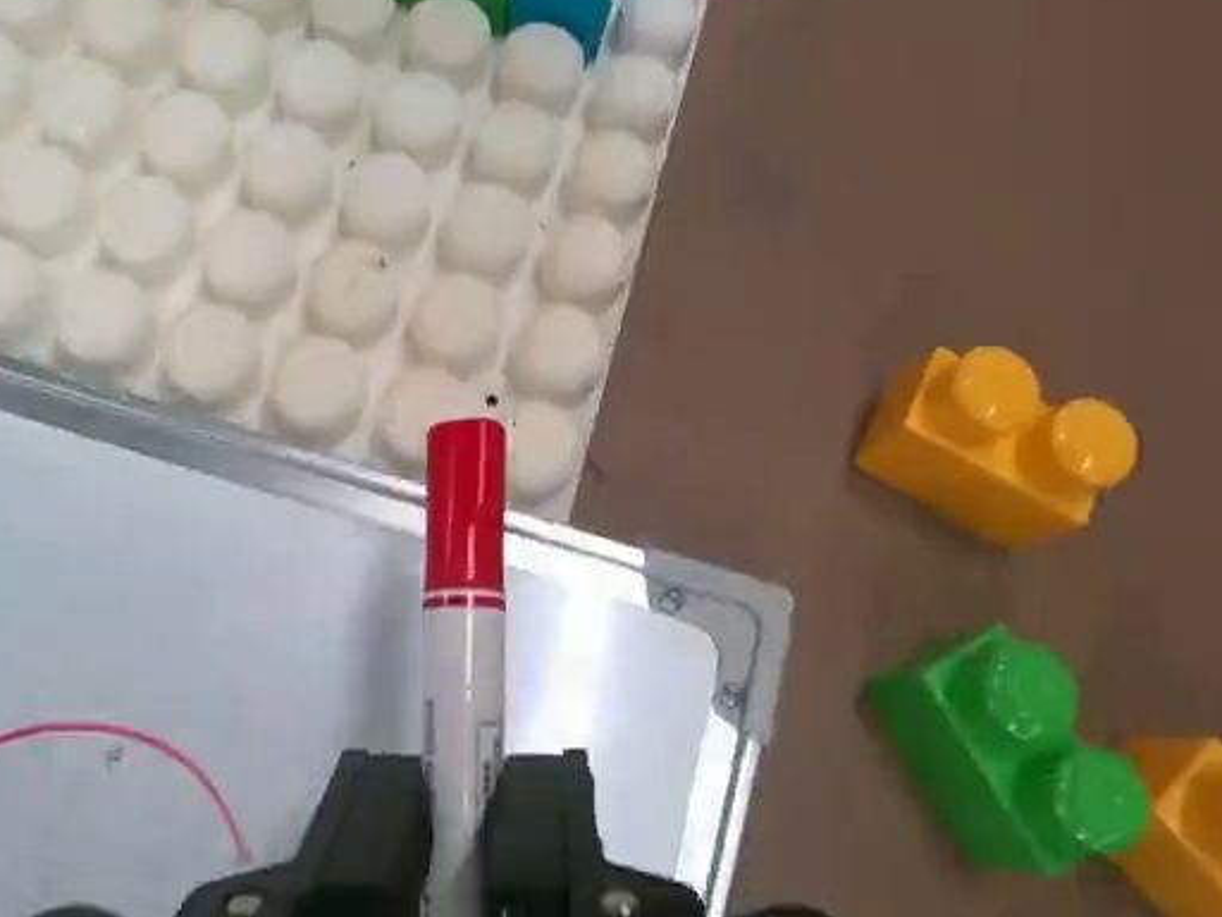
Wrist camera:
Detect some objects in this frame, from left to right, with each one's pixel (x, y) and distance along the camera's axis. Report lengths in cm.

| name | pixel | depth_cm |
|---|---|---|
| orange toy block | [972, 438] | 26.8 |
| green toy block | [984, 722] | 24.2 |

